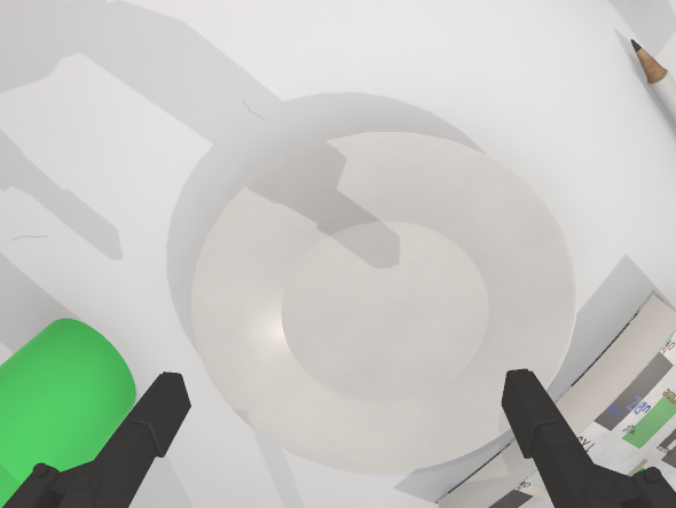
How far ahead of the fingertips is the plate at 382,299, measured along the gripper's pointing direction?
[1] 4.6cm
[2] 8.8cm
[1] 4.6cm
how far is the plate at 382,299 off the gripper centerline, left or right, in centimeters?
right by 1.4cm
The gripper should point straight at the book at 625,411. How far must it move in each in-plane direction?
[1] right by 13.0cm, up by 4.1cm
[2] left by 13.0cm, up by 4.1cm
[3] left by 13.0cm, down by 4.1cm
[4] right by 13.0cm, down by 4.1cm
[4] right by 13.0cm, down by 4.1cm
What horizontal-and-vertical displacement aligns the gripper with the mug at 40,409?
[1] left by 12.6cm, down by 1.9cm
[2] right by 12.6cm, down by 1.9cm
[1] left by 12.6cm, down by 1.9cm
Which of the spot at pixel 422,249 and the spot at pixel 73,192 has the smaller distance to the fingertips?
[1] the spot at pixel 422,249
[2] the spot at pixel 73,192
[1] the spot at pixel 422,249
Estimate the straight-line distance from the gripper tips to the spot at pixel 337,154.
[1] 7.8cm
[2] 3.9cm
[1] 7.8cm
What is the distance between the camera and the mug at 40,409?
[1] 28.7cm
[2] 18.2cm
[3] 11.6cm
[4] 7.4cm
[3] 11.6cm
